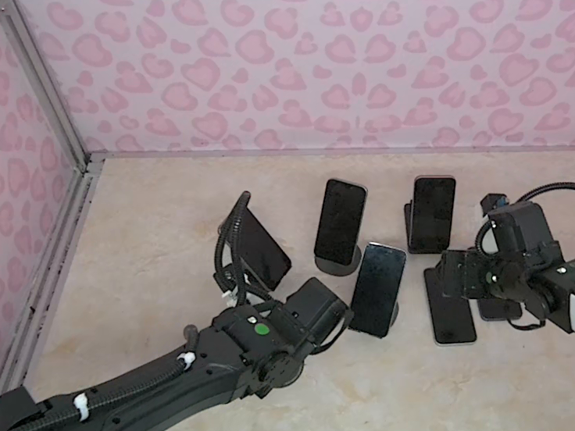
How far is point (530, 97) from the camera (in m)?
1.17
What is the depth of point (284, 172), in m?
1.20
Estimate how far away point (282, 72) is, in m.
1.11
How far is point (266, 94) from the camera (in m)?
1.15
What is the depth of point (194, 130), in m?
1.22
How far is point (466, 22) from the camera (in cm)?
104.1
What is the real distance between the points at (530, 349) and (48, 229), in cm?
92.0
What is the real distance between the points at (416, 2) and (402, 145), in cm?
33.0
